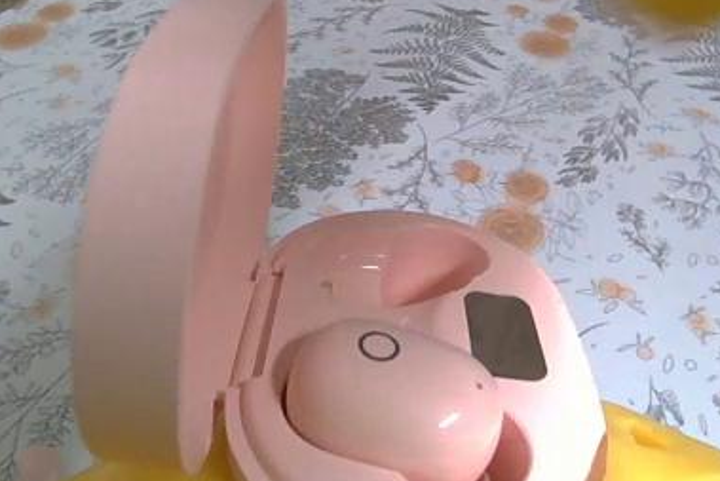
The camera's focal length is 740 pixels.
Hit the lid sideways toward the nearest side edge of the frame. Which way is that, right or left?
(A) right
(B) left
B
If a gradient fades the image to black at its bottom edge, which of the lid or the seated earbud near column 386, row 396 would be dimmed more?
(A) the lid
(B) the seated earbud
B
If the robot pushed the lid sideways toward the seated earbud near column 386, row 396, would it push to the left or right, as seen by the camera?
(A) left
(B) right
B
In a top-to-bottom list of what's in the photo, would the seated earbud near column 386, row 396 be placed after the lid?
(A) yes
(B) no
A
